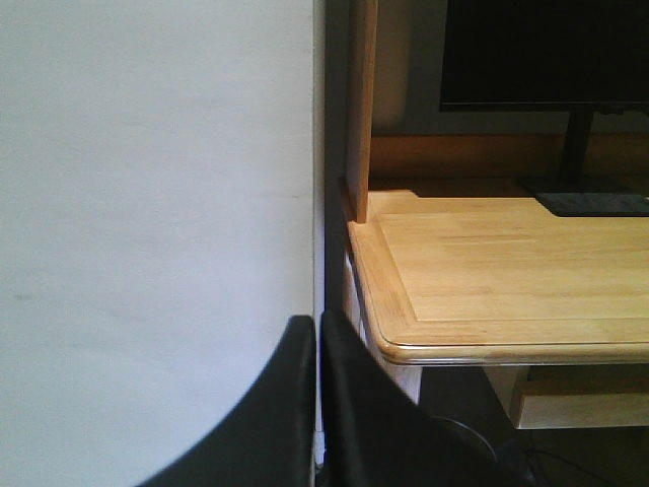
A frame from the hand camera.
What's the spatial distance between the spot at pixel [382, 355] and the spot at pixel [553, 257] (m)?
~0.293 metres

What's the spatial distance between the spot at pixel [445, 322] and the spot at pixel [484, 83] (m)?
~0.420 metres

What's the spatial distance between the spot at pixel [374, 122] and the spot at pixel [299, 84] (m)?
~0.301 metres

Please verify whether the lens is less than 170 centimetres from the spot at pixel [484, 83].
yes

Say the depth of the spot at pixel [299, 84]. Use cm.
~66.2 centimetres

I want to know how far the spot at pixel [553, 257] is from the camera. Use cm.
~63.2 centimetres

